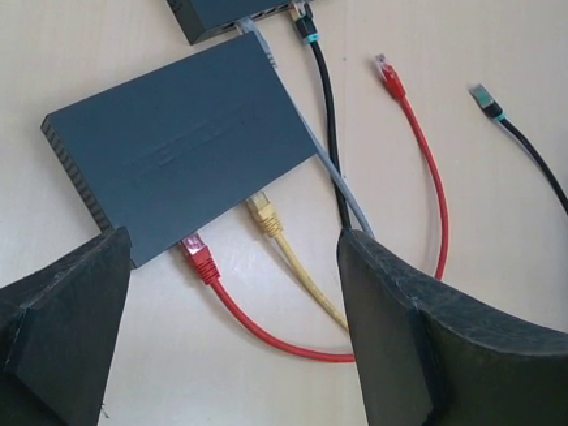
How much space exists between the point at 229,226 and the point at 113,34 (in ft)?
0.490

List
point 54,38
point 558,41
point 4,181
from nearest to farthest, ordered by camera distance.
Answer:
point 4,181 < point 54,38 < point 558,41

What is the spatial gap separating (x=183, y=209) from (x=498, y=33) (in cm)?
45.4

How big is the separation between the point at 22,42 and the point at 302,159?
0.644 ft

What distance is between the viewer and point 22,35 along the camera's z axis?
291mm

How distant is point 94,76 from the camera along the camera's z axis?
0.312 meters

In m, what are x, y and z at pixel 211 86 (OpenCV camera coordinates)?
(-0.048, -0.083, 0.330)

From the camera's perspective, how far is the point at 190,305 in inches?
12.85

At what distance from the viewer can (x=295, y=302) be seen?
0.371 meters

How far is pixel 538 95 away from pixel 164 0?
1.501 ft

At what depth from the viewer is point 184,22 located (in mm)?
346

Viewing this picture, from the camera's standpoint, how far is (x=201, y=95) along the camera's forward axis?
12.78 inches

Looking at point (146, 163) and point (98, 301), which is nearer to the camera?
point (98, 301)

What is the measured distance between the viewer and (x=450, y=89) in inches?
20.08

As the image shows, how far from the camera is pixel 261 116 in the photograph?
1.145 ft

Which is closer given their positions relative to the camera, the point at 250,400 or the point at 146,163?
the point at 146,163

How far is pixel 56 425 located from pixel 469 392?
0.243ft

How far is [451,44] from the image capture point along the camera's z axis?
52.3 centimetres

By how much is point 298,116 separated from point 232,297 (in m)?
0.137

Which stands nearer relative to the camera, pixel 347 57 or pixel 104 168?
pixel 104 168

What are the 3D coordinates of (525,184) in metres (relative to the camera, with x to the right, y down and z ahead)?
(0.257, -0.031, 0.555)

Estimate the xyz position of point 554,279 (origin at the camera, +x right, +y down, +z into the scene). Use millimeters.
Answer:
(283, 69, 553)

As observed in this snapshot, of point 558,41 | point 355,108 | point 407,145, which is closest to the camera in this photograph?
point 355,108
